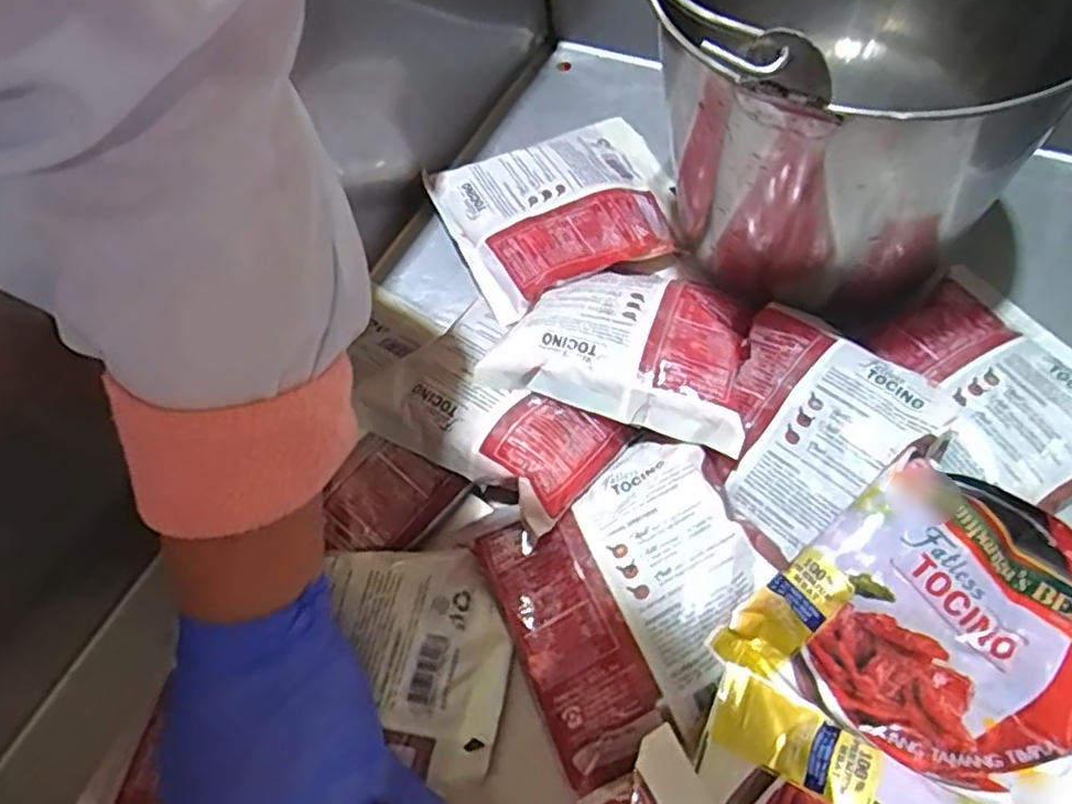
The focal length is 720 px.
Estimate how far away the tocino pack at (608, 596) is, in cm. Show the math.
Edges: (584, 495), (693, 747)
True size: about 13.4 cm
Size in pixels = sqrt((693 - 584)^2 + (747 - 495)^2) = 275 px
Depth = focal length * true size / size in pixels = 720 * 13.4 / 275 = 35.1 cm
